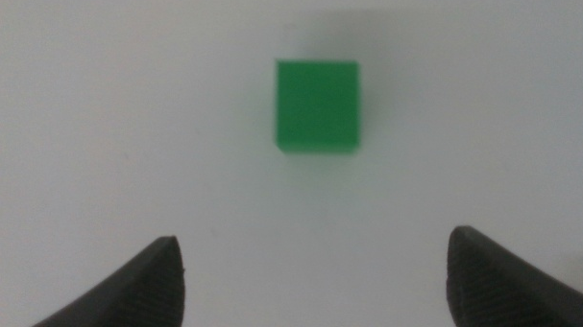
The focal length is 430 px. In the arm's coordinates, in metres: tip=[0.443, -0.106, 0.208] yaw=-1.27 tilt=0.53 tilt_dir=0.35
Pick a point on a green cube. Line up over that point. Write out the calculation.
Green cube: pixel (318, 106)
Spot straight below the gripper: (324, 235)
Error right in the picture ≈ 0.000 m
Error up in the picture ≈ 0.077 m
Picture right, in the arm's axes = (cos(yaw), sin(yaw)) = (cos(-1.27), sin(-1.27)) = (0.296, -0.955)
Picture up, in the arm's axes = (-sin(yaw), cos(yaw)) = (0.955, 0.296)
Move = error right · picture right + error up · picture up = 0.000 · (0.296, -0.955) + 0.077 · (0.955, 0.296) = (0.074, 0.023) m
New position = tip + move = (0.443, -0.106) + (0.074, 0.023) = (0.517, -0.083) m
Length of the move = √(0.074² + 0.023²) = 0.077 m
Already lined up (within 0.02 m)? 0.077 ≥ 0.02, so no
